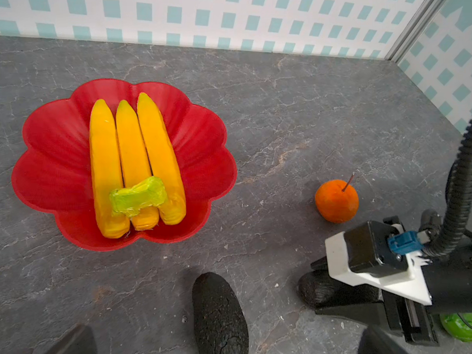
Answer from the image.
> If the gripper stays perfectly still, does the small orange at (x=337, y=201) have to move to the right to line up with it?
no
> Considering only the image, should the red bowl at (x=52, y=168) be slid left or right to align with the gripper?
right
